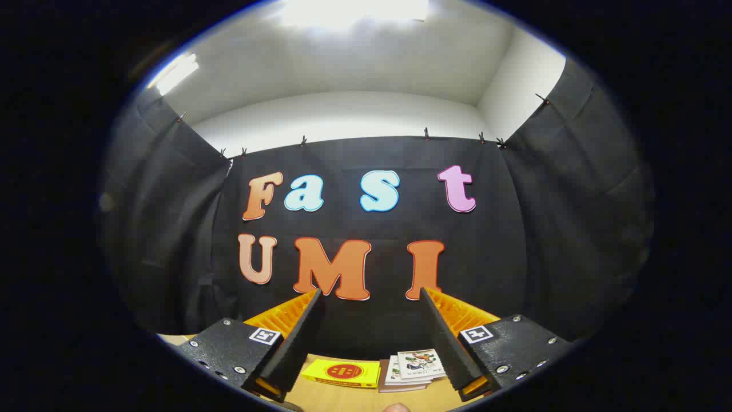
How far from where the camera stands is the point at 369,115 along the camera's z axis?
5.592 ft

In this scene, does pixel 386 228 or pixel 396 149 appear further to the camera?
pixel 396 149

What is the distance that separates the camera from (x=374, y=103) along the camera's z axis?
177.1 centimetres

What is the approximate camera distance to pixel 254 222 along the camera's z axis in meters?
0.925

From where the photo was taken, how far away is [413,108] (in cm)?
176.8

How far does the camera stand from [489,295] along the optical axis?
2.034 ft

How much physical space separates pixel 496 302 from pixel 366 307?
1.887ft

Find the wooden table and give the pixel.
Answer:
[366,397]

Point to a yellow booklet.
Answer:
(342, 372)

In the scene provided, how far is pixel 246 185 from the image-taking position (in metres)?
1.045

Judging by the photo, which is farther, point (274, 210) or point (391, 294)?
point (274, 210)

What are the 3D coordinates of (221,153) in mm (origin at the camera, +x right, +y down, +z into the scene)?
(-1247, -575, 1099)

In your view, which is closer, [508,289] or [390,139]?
[508,289]

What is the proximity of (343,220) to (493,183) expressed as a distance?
0.774 m

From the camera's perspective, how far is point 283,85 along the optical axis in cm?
160.9

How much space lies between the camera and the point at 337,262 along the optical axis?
76.8 centimetres

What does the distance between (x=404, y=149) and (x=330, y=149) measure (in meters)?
0.421

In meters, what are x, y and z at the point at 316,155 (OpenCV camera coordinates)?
(-0.324, -0.392, 1.021)

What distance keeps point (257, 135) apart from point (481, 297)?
241.6 cm
